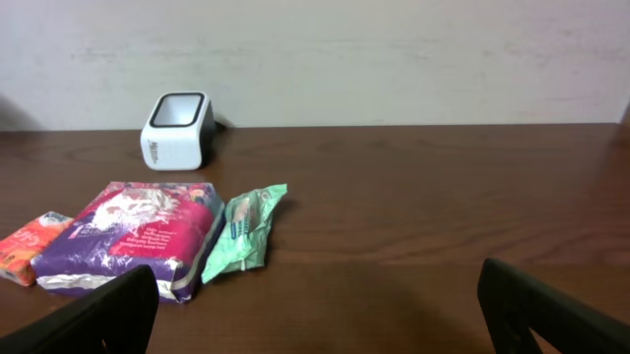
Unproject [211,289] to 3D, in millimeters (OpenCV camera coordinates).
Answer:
(-93, 105, 293)

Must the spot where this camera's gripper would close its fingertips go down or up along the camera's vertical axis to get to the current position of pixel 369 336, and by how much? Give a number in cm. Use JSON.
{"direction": "down", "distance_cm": 9.2}

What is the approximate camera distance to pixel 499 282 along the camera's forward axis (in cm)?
8.2

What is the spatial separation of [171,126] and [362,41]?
329 millimetres

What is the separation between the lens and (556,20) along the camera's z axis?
49.9 cm

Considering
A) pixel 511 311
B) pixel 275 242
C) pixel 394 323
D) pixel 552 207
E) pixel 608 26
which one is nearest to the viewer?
pixel 511 311

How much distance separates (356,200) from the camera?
15.90 inches

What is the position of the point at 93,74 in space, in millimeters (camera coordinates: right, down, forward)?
(-393, -182, 567)

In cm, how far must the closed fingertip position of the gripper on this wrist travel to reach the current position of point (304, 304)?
19.9

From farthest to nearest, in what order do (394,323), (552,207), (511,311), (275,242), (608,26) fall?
(608,26) → (552,207) → (275,242) → (394,323) → (511,311)

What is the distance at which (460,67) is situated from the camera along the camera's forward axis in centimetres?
54.1

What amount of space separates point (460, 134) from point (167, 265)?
50.4cm

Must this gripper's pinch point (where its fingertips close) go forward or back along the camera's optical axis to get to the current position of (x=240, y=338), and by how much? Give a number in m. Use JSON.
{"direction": "forward", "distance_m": 0.158}

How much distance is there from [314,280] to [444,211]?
184mm

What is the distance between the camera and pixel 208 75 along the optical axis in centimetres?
56.1

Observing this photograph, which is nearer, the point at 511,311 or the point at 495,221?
the point at 511,311

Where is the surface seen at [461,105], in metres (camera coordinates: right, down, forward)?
(0.270, -0.127, 0.577)

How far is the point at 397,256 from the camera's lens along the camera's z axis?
12.66 inches

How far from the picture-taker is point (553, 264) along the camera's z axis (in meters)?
0.306

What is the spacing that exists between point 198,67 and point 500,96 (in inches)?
21.13

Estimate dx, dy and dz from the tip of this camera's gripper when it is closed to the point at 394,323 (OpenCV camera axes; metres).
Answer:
(0.067, 0.086, 0.165)

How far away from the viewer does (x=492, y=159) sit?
0.482 metres

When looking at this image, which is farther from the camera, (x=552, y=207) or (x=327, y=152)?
(x=327, y=152)

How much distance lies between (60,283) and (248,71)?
410 millimetres

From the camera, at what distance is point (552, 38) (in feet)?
1.683

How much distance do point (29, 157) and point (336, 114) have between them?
1.750 ft
